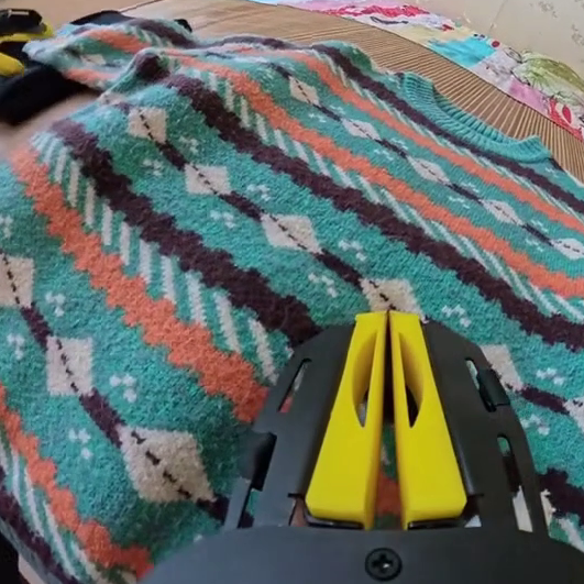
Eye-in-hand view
Question: The surface at <516, 326> is how far from the surface at <129, 223> (cm)? Round it.
Answer: 27 cm

Question: How far into the scene is the surface at <551, 294>, counting from the camera (cm)? Round it.
Answer: 17 cm

Question: How much distance separates the camera from the surface at <193, 305> (cm)? Round it.
Answer: 16 cm

